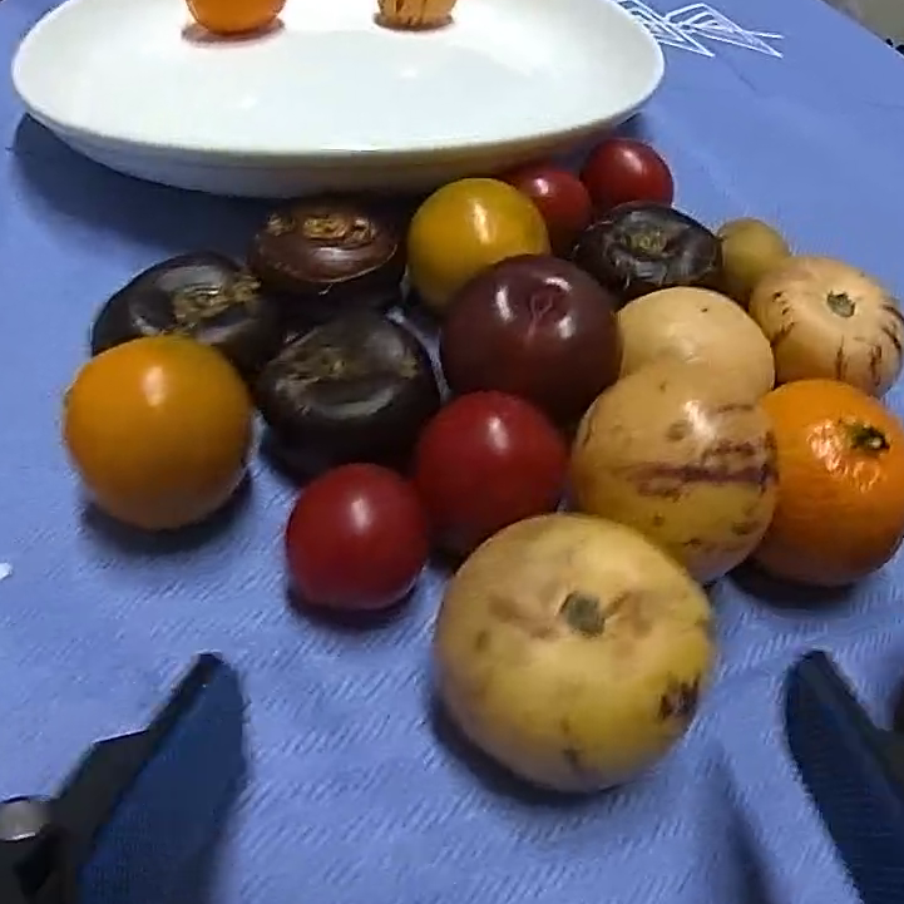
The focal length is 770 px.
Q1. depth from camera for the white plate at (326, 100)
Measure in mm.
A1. 266 mm

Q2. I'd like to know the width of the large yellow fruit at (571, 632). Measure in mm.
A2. 44 mm

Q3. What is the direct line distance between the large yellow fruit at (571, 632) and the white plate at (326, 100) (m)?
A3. 0.236 m

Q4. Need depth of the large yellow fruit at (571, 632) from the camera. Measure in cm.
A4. 11.4 cm

